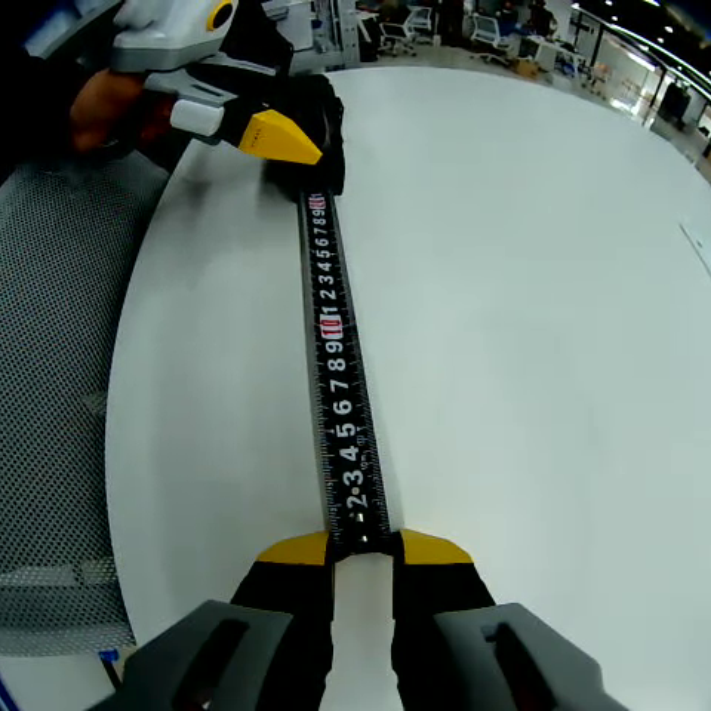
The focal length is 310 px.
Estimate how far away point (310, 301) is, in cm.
14.9
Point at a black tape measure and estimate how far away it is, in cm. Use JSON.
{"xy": [347, 448], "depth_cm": 11.7}
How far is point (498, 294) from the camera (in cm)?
16.1
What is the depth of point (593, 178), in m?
0.202
